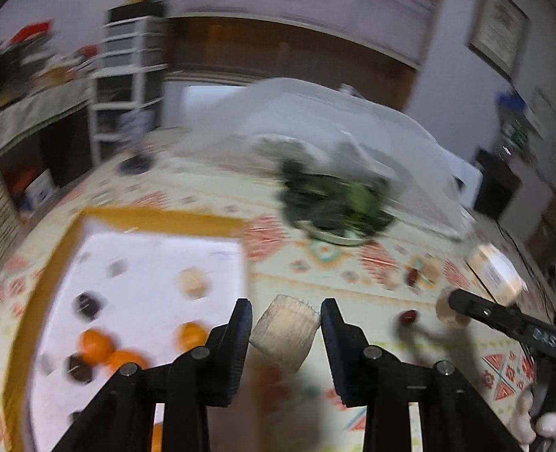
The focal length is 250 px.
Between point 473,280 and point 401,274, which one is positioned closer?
point 401,274

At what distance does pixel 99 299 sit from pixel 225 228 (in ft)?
0.568

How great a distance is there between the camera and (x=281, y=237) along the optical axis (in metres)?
0.345

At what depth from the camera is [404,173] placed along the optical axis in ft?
1.608

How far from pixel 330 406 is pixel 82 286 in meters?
0.287

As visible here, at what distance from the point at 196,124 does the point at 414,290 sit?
479mm

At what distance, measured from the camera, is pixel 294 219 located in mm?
350

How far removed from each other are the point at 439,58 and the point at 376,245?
1394 millimetres

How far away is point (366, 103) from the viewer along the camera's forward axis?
0.469 m

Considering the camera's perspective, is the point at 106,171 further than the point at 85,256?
Yes

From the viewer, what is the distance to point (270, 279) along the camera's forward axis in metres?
0.283

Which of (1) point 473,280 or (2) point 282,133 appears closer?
(1) point 473,280

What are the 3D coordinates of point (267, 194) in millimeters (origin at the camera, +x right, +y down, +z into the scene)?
(-18, -54, 425)

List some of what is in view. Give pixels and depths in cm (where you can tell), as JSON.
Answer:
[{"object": "clear plastic cover", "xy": [329, 110]}, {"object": "yellow-rimmed white tray", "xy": [156, 219], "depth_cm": 27.7}, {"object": "cardboard box", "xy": [494, 272], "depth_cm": 33.4}]

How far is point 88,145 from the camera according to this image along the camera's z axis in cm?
112.8

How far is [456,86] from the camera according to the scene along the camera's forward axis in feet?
3.361

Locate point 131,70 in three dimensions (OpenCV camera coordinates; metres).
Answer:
(-0.760, -0.815, 0.912)

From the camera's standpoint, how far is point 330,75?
1.234 metres
